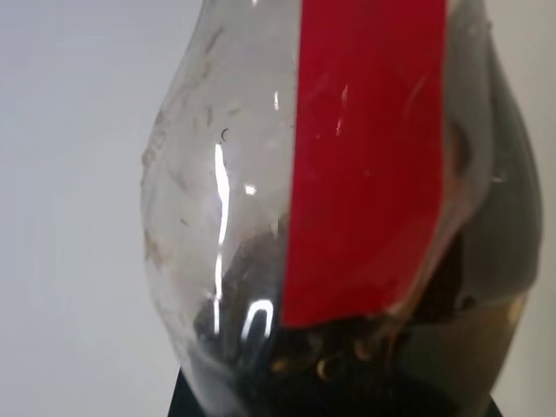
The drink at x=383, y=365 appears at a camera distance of 6.2 centimetres.
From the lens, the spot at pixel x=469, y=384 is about 10.5 centimetres away.
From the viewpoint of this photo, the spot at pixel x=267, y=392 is 6.3 centimetres away.
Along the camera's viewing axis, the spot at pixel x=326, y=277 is 14.0 centimetres out.
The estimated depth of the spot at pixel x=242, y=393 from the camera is 6.4 centimetres.
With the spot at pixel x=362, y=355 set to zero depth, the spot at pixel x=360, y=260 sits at 8.5 centimetres.
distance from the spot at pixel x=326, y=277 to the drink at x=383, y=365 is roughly 7.8 centimetres
